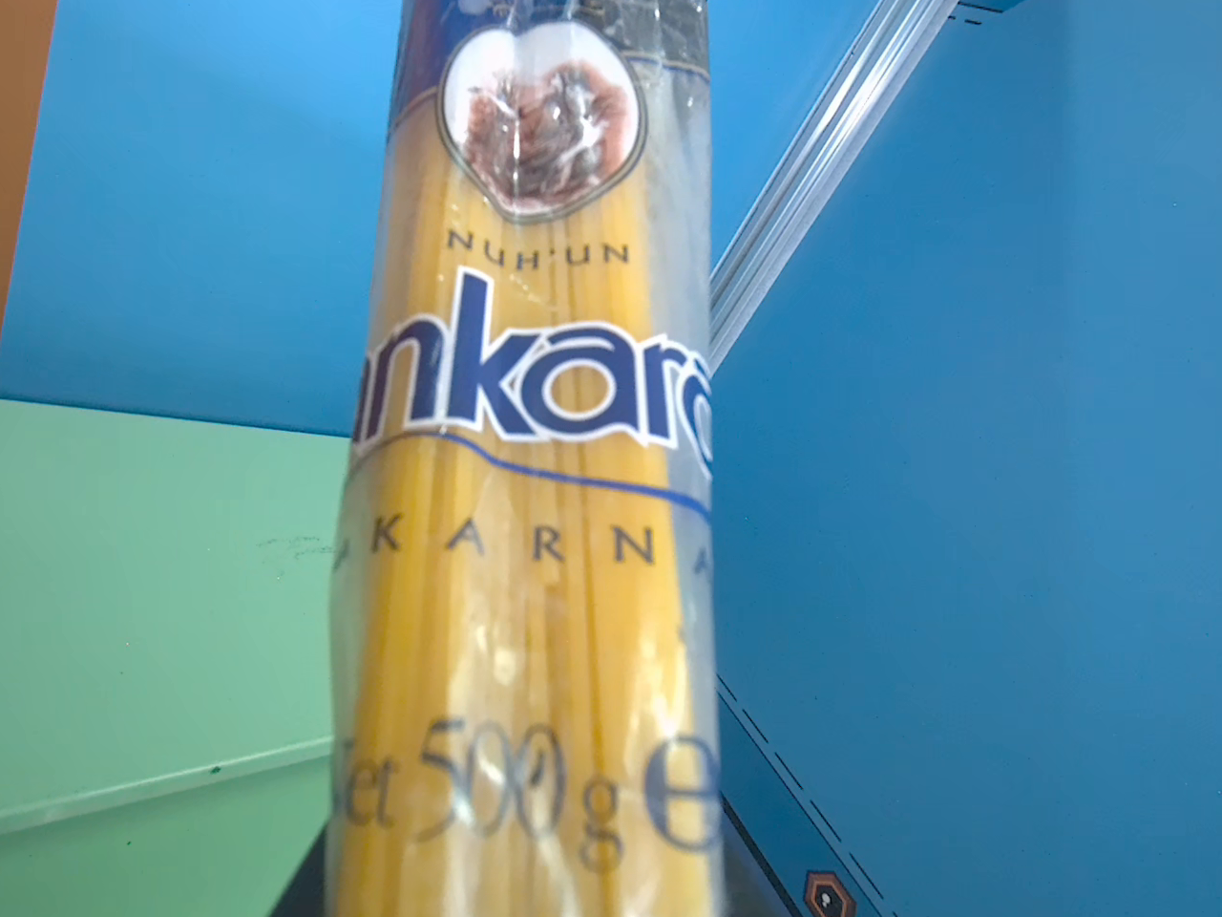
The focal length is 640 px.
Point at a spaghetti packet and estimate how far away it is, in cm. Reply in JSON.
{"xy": [528, 775], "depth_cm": 5.8}
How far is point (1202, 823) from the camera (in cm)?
40.2
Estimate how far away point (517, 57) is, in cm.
9.7
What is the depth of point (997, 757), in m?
0.483
